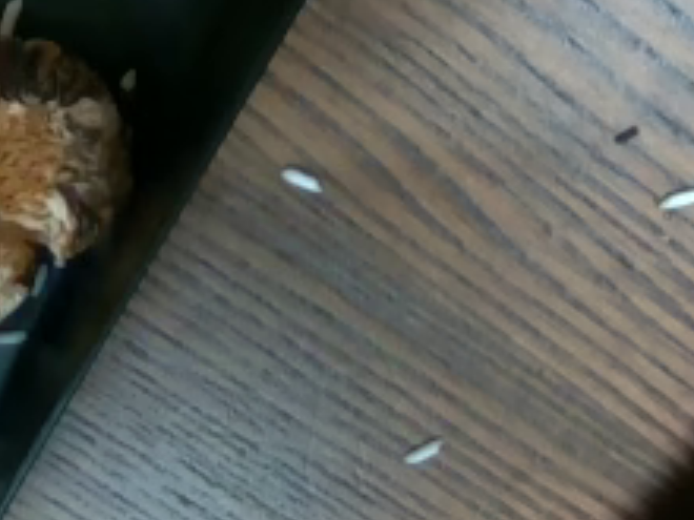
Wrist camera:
Seen from the camera, point column 345, row 196 lies at a depth of 6.2 inches.
As far as I can tell, point column 383, row 178 is 6.2 inches from the camera.
The direct distance between point column 285, row 256 and point column 345, row 196 works out to 0.5 inches.
From the lens, point column 569, row 4 is about 5.9 inches away.
The range from the camera to point column 313, row 332 is 6.5 inches.
